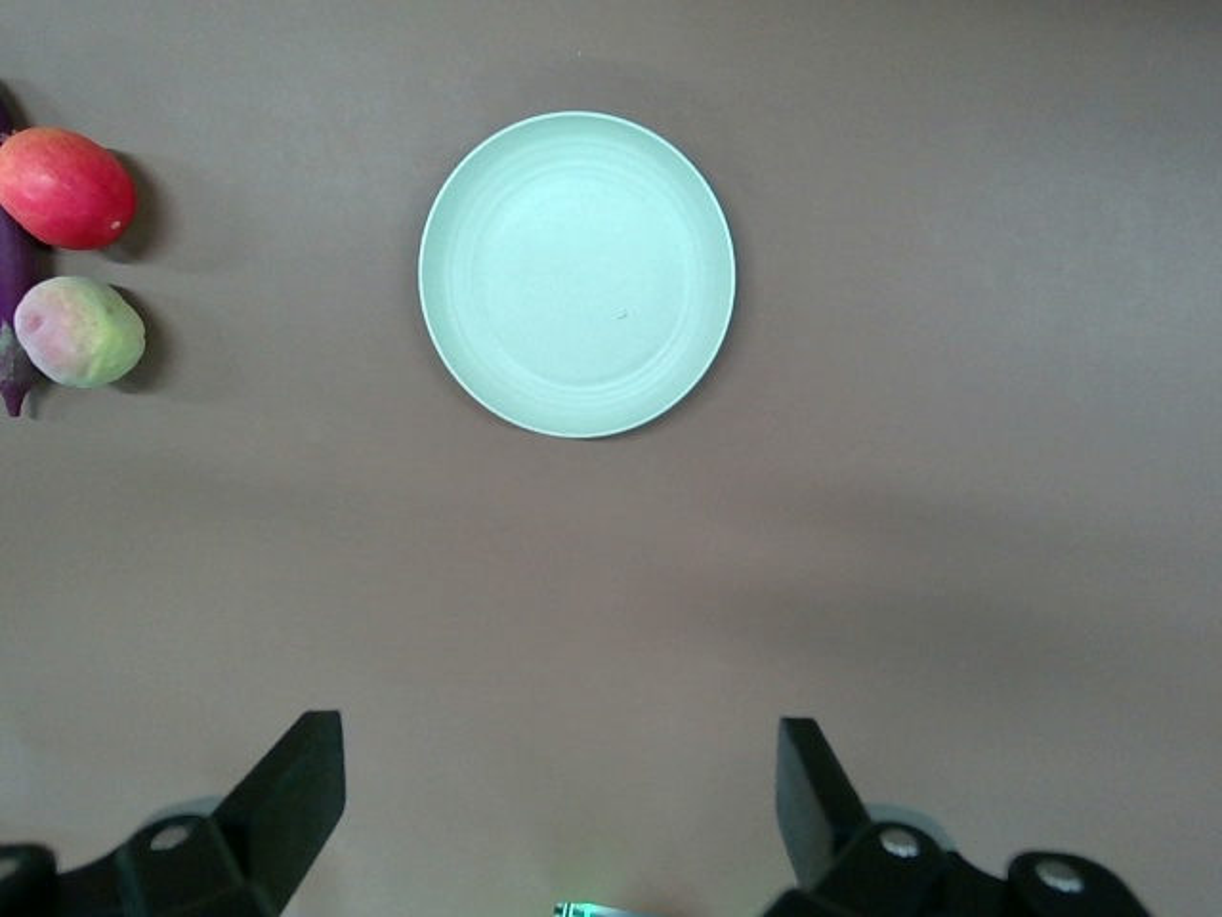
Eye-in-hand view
[request] Which way should the apple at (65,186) slide to get closer to the centre of the photo, left or right?
[A] left
[B] right
[reply] B
[request] Right or left: which direction should I push the apple to widen its gap from the photo's centre line?
[A] left
[B] right
[reply] A
